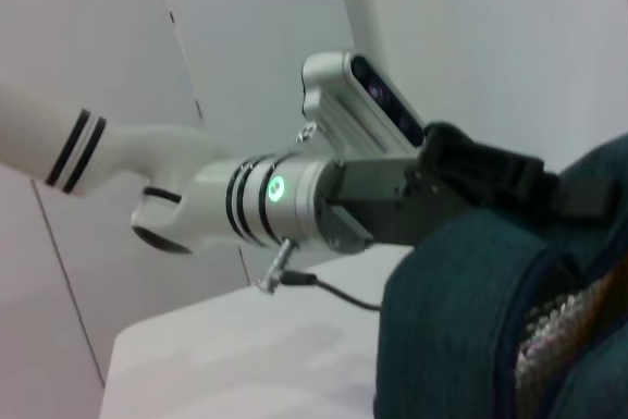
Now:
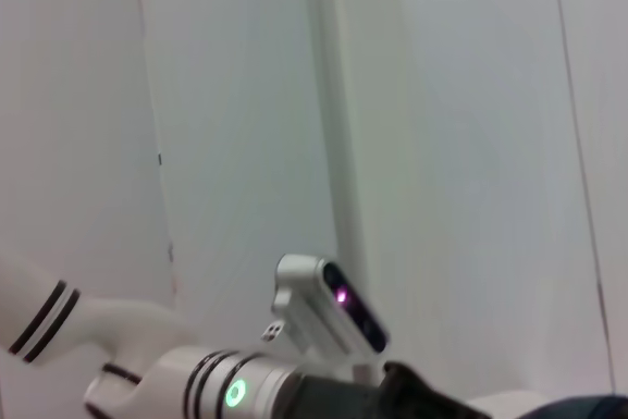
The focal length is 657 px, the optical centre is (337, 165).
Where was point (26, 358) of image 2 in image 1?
[65, 189]
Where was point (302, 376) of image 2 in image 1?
[340, 163]
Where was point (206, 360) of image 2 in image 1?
[241, 168]
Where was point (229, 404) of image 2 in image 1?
[271, 199]
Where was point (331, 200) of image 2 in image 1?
[351, 37]
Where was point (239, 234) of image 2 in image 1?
[263, 83]
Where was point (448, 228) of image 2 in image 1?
[476, 41]
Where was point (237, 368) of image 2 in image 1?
[274, 167]
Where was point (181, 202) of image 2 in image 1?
[199, 57]
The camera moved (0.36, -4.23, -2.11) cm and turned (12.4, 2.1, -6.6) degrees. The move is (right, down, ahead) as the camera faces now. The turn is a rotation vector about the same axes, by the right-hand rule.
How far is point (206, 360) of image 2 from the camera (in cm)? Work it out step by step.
Same point in image 1: (241, 168)
Lens distortion: small
Without the rotation = (241, 168) rotated by (-12.4, -2.1, 6.6) degrees = (206, 300)
Disparity in y = 300 - 360 = -60 px
Pixels from centre = 300 - 165 = 135 px
Depth = (focal length * move down - pixels from centre * move ahead) / disparity = (657 * (-4.23) - 135 * (-2.11)) / (-60) = (-2779.11 - (-284.85)) / (-60) = -2494.26 / (-60) = 41.6 cm
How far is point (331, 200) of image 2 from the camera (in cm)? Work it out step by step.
Same point in image 1: (351, 37)
Lens distortion: small
Without the rotation = (351, 37) rotated by (-12.4, -2.1, 6.6) degrees = (333, 182)
Disparity in y = 182 - 200 = -18 px
Pixels from centre = 182 - 165 = 17 px
Depth = (focal length * move down - pixels from centre * move ahead) / disparity = (657 * (-4.23) - 17 * (-2.11)) / (-18) = (-2779.11 - (-35.87)) / (-18) = -2743.24 / (-18) = 152.4 cm
